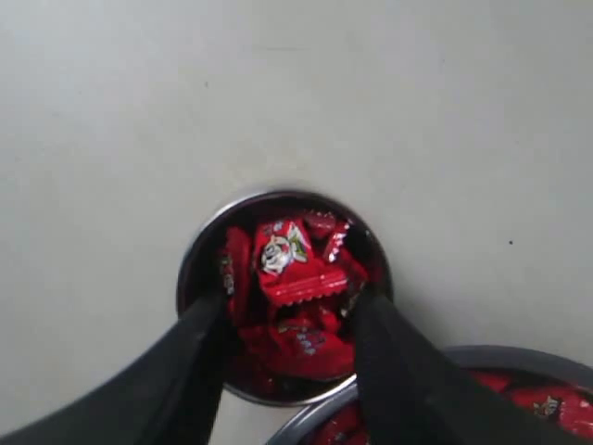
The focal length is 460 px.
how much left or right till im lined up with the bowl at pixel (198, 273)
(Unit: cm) Left 3.0 cm
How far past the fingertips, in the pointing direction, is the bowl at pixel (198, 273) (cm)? 2.7 cm
